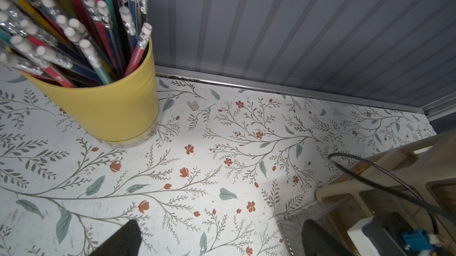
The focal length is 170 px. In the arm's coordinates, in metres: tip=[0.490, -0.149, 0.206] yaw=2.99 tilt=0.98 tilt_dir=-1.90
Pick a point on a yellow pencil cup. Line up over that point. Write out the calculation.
Yellow pencil cup: pixel (114, 110)
Spot straight below the gripper: (189, 227)
Offset right in the picture ≈ -0.096 m
Offset up in the picture ≈ 0.101 m
Picture right, in the arm's axes = (cos(yaw), sin(yaw)) = (cos(2.99), sin(2.99)) = (-0.989, 0.151)
Picture up, in the arm's axes = (-sin(yaw), cos(yaw)) = (-0.151, -0.989)
Move = offset right × picture right + offset up × picture up = -0.096 × (-0.989, 0.151) + 0.101 × (-0.151, -0.989) = (0.080, -0.114) m
New position = tip + move = (0.490, -0.149) + (0.080, -0.114) = (0.570, -0.263) m
Distance to move = √(0.080² + (-0.114)²) = 0.139 m
Lined up already (within 0.02 m)? 0.139 ≥ 0.02, so no
